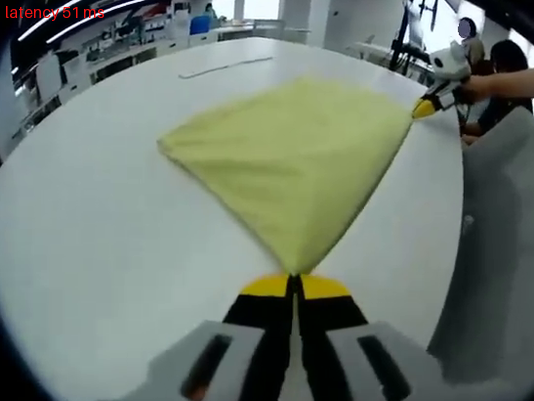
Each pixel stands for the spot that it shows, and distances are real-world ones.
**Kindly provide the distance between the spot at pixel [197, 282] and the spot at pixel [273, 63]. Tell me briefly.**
About 0.558 meters.

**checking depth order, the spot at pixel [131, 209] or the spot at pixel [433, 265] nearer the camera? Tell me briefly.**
The nearer one is the spot at pixel [433, 265].

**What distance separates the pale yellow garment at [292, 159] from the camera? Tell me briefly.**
0.195 meters from the camera.

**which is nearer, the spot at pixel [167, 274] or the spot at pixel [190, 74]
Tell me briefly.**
The spot at pixel [167, 274] is the nearer one.

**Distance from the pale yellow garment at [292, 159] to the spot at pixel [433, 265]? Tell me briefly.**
It comes to 0.162 meters.

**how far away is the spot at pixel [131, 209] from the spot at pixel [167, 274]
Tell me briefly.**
About 0.079 meters.

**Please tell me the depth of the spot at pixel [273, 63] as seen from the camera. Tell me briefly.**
The depth is 0.479 meters.

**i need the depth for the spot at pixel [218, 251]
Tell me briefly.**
About 0.140 meters.

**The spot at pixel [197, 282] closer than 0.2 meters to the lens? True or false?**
true

